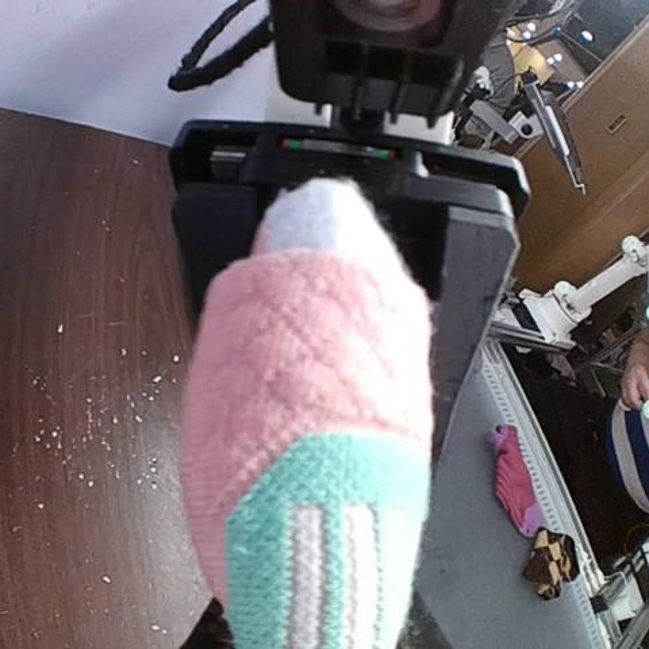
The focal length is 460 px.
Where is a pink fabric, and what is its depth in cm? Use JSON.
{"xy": [314, 338], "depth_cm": 6.9}
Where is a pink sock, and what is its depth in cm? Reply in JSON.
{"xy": [514, 490], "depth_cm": 56.8}
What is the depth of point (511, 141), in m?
0.78
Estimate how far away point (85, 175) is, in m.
0.50
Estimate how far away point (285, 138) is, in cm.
11.6
